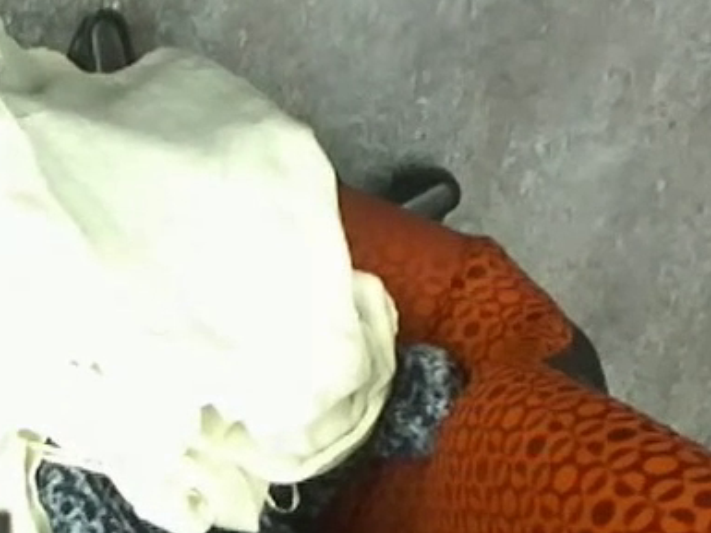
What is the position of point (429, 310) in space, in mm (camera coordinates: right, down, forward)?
(42, 28, 850)

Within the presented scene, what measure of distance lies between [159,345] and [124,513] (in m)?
0.13

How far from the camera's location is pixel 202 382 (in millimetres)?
746

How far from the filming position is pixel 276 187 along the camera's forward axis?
2.678 ft

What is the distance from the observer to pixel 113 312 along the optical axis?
0.73 m

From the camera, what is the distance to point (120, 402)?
2.435ft

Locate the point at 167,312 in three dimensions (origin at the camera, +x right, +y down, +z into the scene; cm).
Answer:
(-10.4, 2.5, 74.3)

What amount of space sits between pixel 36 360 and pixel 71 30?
2.039 ft

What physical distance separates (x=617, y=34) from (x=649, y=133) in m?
0.10

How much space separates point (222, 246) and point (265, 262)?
0.03 m

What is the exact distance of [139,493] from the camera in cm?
80.3

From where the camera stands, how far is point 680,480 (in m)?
0.55

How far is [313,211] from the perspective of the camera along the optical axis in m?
0.81

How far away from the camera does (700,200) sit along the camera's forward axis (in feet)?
4.66

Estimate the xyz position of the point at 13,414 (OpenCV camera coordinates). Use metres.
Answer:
(-0.200, 0.086, 0.772)

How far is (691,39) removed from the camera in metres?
1.37
